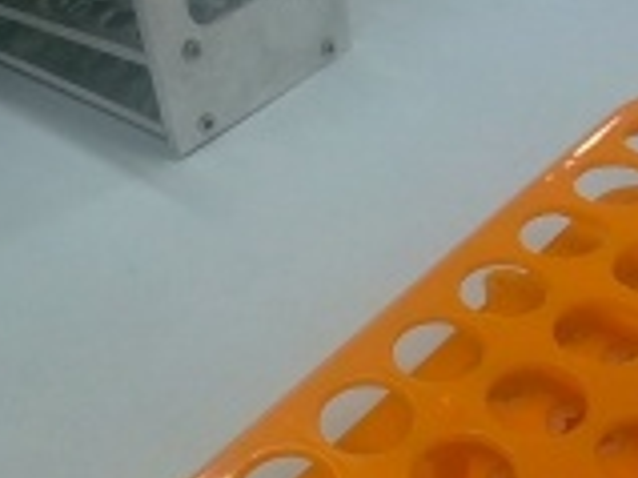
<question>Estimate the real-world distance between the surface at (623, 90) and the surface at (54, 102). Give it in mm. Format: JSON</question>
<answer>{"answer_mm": 238}</answer>
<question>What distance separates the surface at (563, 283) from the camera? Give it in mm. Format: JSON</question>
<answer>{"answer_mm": 190}</answer>
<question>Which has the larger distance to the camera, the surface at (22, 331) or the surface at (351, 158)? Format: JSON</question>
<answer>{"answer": "surface at (351, 158)"}</answer>
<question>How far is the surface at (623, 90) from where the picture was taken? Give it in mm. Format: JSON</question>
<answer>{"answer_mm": 340}</answer>
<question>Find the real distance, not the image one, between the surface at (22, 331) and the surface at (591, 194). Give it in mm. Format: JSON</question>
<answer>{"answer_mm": 175}</answer>
